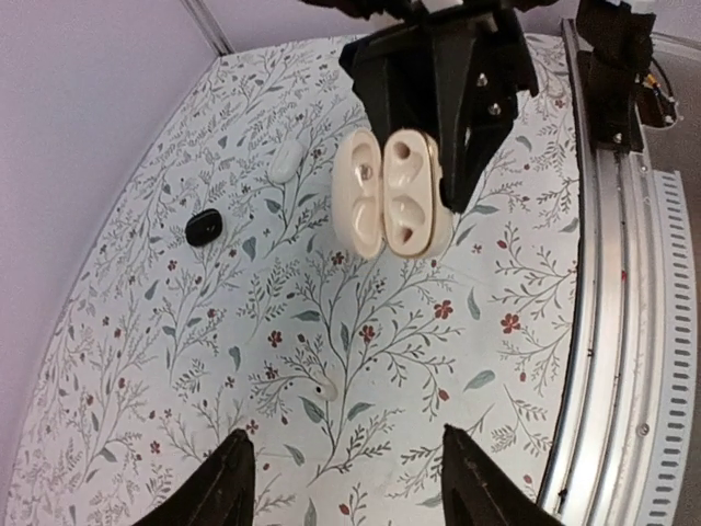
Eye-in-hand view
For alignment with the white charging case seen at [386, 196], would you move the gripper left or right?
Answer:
right
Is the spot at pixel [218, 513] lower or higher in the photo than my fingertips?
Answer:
lower
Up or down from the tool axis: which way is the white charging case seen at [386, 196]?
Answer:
up
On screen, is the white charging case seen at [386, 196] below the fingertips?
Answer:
no
